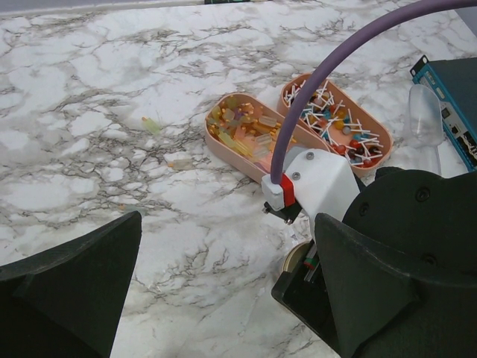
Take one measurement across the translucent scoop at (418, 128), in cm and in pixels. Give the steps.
Physical size ~ 7.3 cm
Opposite edges: (404, 127), (443, 130)
Size in the image = sqrt((443 - 404)**2 + (130 - 127)**2) = 39 px
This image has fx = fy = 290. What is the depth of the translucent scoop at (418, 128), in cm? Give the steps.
Depth = focal length * physical size / size in the image = 290 * 7.3 / 39 = 54.3 cm
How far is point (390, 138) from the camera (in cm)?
45.2
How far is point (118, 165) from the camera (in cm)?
42.0
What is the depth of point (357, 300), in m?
0.10
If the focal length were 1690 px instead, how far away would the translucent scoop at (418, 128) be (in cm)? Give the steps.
Depth = focal length * physical size / size in the image = 1690 * 7.3 / 39 = 316.3 cm
